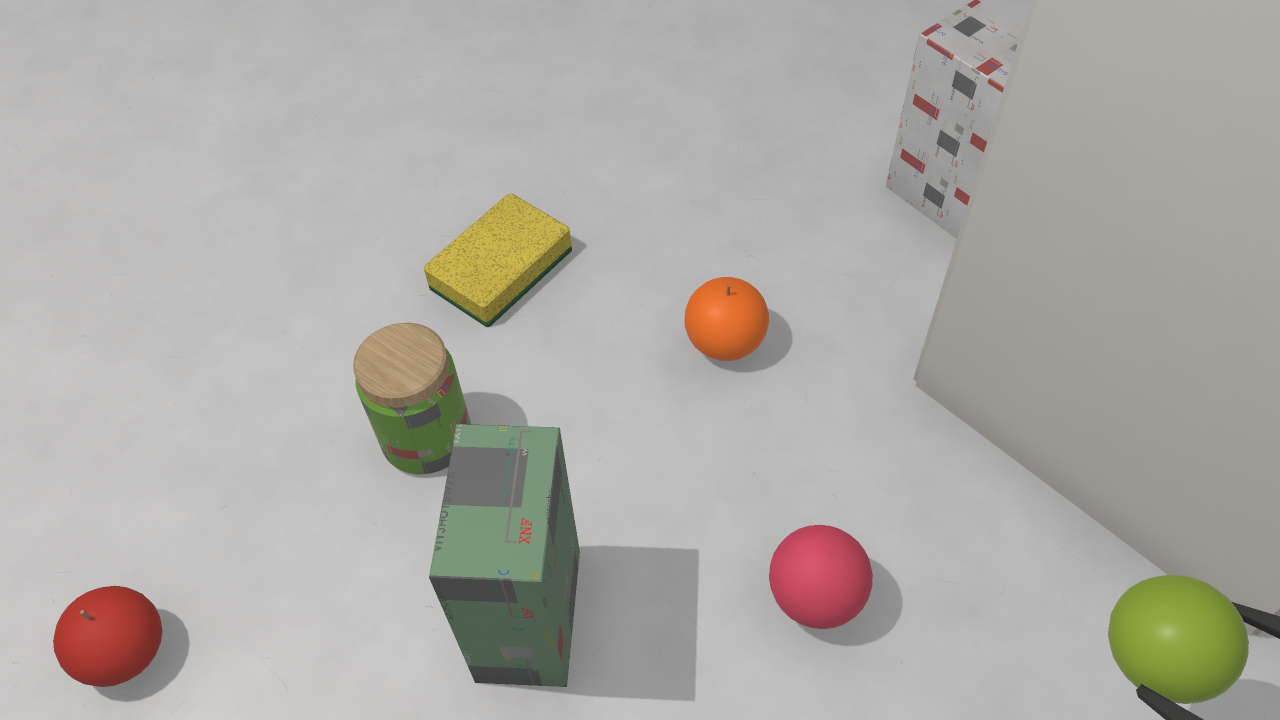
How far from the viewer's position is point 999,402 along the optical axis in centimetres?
77.2

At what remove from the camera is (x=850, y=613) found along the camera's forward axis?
69.2 centimetres

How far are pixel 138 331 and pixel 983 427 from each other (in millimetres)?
669

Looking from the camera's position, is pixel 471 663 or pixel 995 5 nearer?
pixel 471 663

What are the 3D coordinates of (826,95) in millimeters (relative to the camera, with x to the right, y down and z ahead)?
(176, -249, 1031)

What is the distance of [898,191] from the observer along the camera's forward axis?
95.0 cm

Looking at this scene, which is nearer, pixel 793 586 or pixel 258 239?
pixel 793 586

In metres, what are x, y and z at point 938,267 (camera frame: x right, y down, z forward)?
(0.247, -0.077, 0.906)

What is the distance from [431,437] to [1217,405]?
1.623ft

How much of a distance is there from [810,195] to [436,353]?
38.6cm

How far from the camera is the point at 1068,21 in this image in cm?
54.9

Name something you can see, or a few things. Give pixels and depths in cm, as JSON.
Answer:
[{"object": "box", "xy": [508, 554], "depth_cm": 58.5}, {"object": "jar", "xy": [410, 396], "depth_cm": 72.3}]

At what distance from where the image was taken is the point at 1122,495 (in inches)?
28.79

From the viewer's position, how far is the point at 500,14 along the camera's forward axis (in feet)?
3.657

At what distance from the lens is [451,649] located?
2.384ft

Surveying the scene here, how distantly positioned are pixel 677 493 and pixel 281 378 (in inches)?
12.83

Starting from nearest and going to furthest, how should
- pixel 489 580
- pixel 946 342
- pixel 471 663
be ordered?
pixel 489 580 → pixel 471 663 → pixel 946 342

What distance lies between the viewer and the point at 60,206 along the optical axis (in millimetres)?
973
